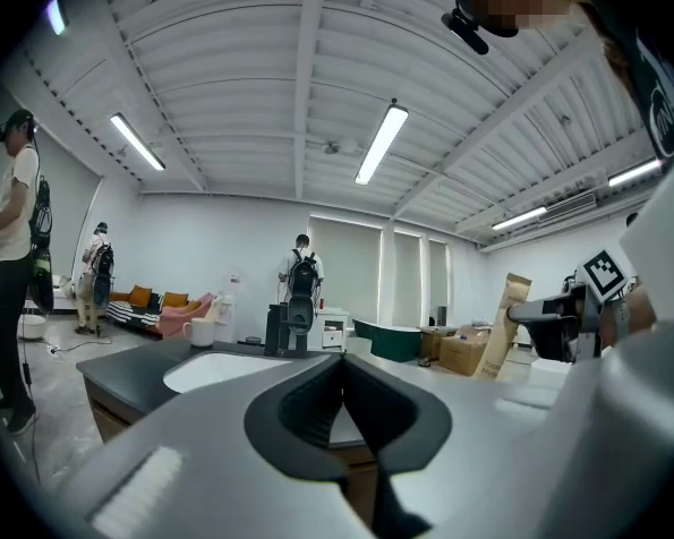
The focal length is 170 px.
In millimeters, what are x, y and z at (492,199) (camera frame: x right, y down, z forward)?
(2723, -1258, 2240)

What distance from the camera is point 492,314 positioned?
3.777 meters

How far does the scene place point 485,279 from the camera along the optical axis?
4.174m

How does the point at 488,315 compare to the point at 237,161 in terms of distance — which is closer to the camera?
the point at 237,161

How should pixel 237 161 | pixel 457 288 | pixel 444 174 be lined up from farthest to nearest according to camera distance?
pixel 457 288 > pixel 237 161 > pixel 444 174

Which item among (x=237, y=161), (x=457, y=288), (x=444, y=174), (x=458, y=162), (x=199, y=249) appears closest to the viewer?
(x=458, y=162)

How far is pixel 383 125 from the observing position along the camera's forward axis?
1.335m

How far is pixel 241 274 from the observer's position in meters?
2.917

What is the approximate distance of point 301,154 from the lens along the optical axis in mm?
2080

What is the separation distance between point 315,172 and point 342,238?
55.26 inches

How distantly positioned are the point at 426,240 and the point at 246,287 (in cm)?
411.6

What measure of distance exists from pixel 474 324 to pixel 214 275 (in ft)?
15.537

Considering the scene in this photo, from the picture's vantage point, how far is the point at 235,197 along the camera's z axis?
3.095 meters

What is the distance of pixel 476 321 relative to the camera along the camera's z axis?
237.9 centimetres

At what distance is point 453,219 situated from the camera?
356.0cm

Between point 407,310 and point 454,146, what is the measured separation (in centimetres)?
321.7

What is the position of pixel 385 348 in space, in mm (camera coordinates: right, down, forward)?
(786, 1288, 2561)

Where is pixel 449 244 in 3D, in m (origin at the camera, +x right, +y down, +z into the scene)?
(3.022, -0.705, 4.066)

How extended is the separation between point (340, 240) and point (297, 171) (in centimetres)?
159.4

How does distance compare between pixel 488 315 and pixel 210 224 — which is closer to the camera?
pixel 210 224

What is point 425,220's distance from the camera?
366.2cm

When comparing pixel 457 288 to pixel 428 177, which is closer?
pixel 428 177

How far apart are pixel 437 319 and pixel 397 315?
4.239ft
